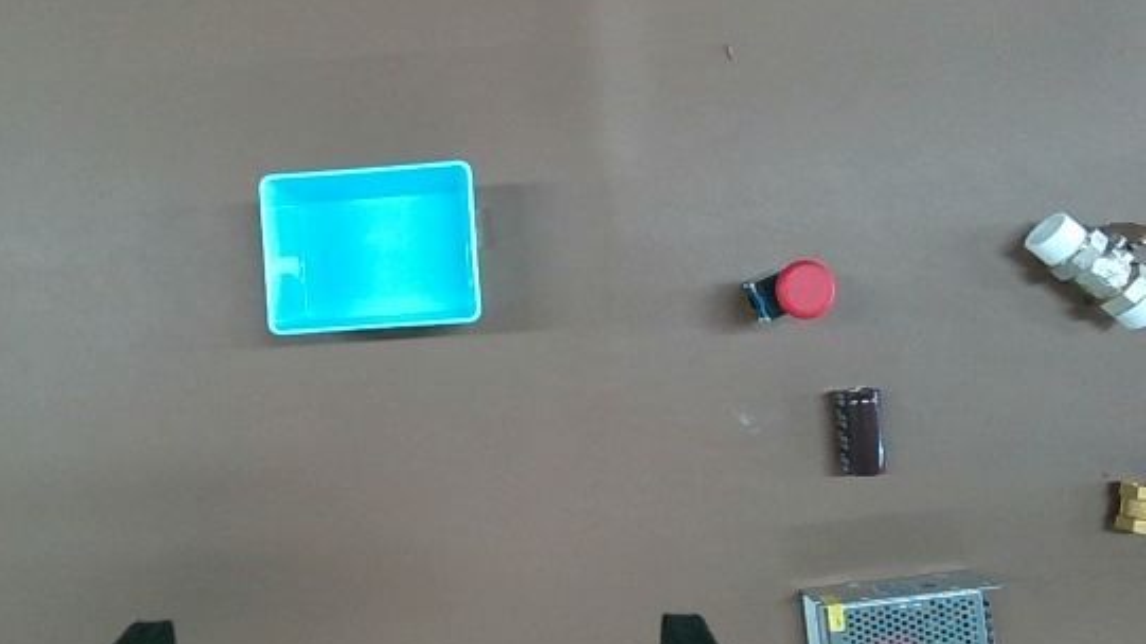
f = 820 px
From where the picture was taken, the red button is about 53.5 cm away.
Measured across, the red button comes to 3.9 cm.
